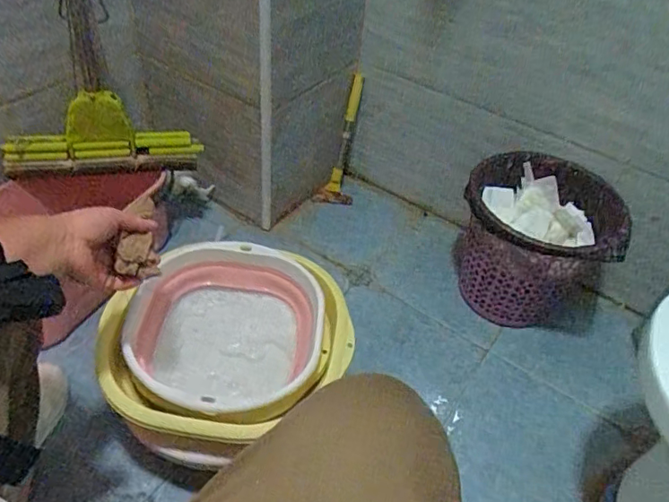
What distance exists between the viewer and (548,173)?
40.46 inches

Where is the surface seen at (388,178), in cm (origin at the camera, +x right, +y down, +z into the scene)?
(13.8, -18.4, 134.8)

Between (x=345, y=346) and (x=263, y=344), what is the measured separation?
146mm

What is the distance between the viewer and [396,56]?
43.27 inches

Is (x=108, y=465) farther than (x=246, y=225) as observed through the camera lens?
No

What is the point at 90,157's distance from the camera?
0.983m

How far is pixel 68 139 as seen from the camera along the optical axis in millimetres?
956

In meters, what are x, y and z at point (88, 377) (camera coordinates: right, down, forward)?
(-0.422, 0.217, 0.906)

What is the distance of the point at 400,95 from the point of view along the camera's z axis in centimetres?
118.7

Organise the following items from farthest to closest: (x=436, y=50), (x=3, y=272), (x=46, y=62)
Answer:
1. (x=436, y=50)
2. (x=46, y=62)
3. (x=3, y=272)

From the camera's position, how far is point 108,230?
1.895 feet

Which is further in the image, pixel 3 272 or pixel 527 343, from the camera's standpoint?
pixel 527 343

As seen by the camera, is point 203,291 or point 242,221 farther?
point 242,221

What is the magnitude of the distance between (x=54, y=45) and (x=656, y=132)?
1077 mm

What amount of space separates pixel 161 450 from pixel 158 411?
7.5 centimetres

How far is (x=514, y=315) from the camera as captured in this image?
1.026m

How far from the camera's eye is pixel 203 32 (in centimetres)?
97.9

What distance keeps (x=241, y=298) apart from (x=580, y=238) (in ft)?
2.044

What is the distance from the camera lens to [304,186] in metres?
1.278

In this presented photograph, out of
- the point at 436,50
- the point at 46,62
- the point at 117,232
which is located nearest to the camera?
the point at 117,232

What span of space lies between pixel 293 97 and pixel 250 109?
11.7 centimetres

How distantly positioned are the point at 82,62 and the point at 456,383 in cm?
87.2

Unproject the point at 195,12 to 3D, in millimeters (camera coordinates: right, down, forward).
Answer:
(-256, -438, 970)
